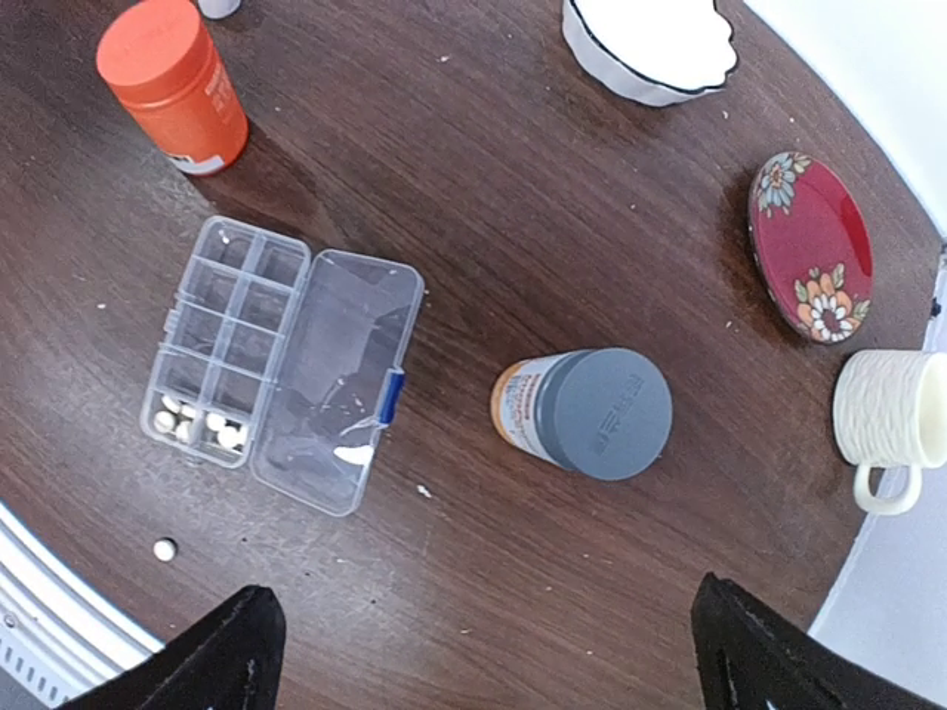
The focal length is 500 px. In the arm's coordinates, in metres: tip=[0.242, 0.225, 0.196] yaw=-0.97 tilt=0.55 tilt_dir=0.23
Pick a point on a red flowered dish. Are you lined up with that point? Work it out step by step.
Red flowered dish: pixel (807, 225)
Going straight down, the gripper lands at: (415, 479)
Gap right in the image ≈ 0.311 m
Gap up in the image ≈ 0.176 m
Image right, in the arm's axes = (cos(yaw), sin(yaw)) = (cos(-0.97), sin(-0.97)) = (0.565, -0.825)
Image up, in the arm's axes = (-sin(yaw), cos(yaw)) = (0.825, 0.565)
Move = gap right * image right + gap up * image up = 0.311 * (0.565, -0.825) + 0.176 * (0.825, 0.565) = (0.321, -0.157) m
Goal = tip + move = (0.242, 0.225) + (0.321, -0.157) = (0.563, 0.068) m
Length of the move = sqrt(0.321^2 + (-0.157)^2) = 0.357 m
Lined up (within 0.02 m)? 0.357 >= 0.02, so no
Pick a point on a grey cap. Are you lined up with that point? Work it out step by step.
Grey cap: pixel (610, 422)
Going straight down, the gripper lands at: (415, 479)
Gap right in the image ≈ 0.065 m
Gap up in the image ≈ 0.036 m
Image right, in the arm's axes = (cos(yaw), sin(yaw)) = (cos(-0.97), sin(-0.97)) = (0.565, -0.825)
Image up, in the arm's axes = (-sin(yaw), cos(yaw)) = (0.825, 0.565)
Move = gap right * image right + gap up * image up = 0.065 * (0.565, -0.825) + 0.036 * (0.825, 0.565) = (0.066, -0.033) m
Goal = tip + move = (0.242, 0.225) + (0.066, -0.033) = (0.308, 0.192) m
Length of the move = sqrt(0.066^2 + (-0.033)^2) = 0.074 m
Lined up (within 0.02 m)? 0.074 >= 0.02, so no
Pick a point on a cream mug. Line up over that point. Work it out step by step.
Cream mug: pixel (890, 407)
Going straight down, the gripper lands at: (415, 479)
Gap right in the image ≈ 0.335 m
Gap up in the image ≈ 0.026 m
Image right, in the arm's axes = (cos(yaw), sin(yaw)) = (cos(-0.97), sin(-0.97)) = (0.565, -0.825)
Image up, in the arm's axes = (-sin(yaw), cos(yaw)) = (0.825, 0.565)
Move = gap right * image right + gap up * image up = 0.335 * (0.565, -0.825) + 0.026 * (0.825, 0.565) = (0.211, -0.262) m
Goal = tip + move = (0.242, 0.225) + (0.211, -0.262) = (0.453, -0.037) m
Length of the move = sqrt(0.211^2 + (-0.262)^2) = 0.336 m
Already lined up (within 0.02 m)? 0.336 >= 0.02, so no
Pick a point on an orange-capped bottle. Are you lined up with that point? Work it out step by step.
Orange-capped bottle: pixel (159, 62)
Going straight down, the gripper lands at: (415, 479)
Gap right in the image ≈ -0.122 m
Gap up in the image ≈ 0.183 m
Image right, in the arm's axes = (cos(yaw), sin(yaw)) = (cos(-0.97), sin(-0.97)) = (0.565, -0.825)
Image up, in the arm's axes = (-sin(yaw), cos(yaw)) = (0.825, 0.565)
Move = gap right * image right + gap up * image up = -0.122 * (0.565, -0.825) + 0.183 * (0.825, 0.565) = (0.082, 0.204) m
Goal = tip + move = (0.242, 0.225) + (0.082, 0.204) = (0.324, 0.429) m
Length of the move = sqrt(0.082^2 + 0.204^2) = 0.220 m
Lined up (within 0.02 m)? 0.220 >= 0.02, so no
